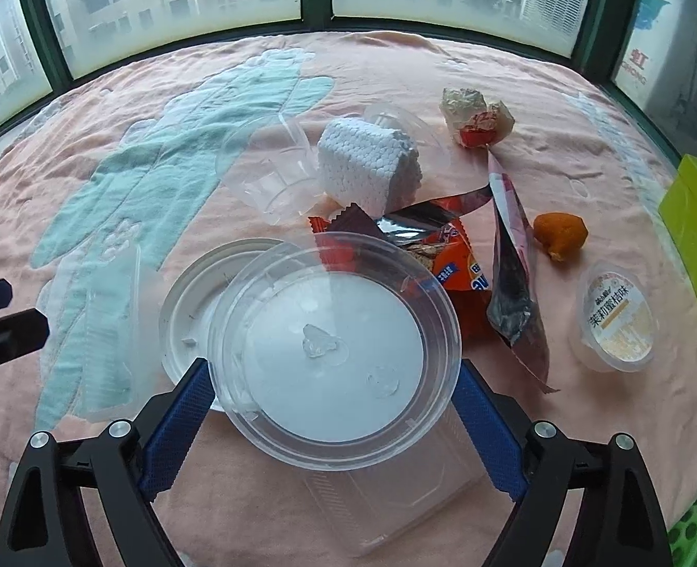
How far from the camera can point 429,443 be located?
0.136 meters

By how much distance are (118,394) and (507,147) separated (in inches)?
14.22

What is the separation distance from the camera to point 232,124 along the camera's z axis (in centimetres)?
26.5

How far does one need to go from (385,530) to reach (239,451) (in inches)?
3.09

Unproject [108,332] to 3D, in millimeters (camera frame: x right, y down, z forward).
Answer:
(-151, 32, 159)

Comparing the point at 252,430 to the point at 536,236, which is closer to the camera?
the point at 252,430

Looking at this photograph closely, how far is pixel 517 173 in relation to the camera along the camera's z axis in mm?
239

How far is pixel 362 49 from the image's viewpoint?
1.257ft

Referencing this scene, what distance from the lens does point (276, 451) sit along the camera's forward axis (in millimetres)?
104

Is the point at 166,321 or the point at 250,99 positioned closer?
the point at 166,321

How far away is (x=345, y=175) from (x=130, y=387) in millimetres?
173

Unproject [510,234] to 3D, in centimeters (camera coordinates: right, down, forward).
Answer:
(7.3, -2.2, 13.0)

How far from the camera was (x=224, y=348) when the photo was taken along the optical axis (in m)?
0.120

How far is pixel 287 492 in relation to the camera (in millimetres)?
122

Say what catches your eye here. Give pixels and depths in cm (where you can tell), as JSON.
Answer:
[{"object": "orange peel", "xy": [561, 234], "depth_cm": 18.2}, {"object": "dark foil pouch", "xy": [511, 272], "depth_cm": 12.7}, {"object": "clear rectangular plastic tray", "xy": [397, 500]}, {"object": "white round plastic lid", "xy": [195, 314], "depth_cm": 16.8}, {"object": "white foam block", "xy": [366, 170], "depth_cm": 15.8}, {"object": "orange snack wrapper", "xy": [460, 262], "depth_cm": 14.7}]

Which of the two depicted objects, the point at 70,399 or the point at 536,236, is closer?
the point at 70,399

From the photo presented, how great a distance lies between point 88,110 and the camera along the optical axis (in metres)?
0.329

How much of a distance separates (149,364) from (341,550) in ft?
0.458
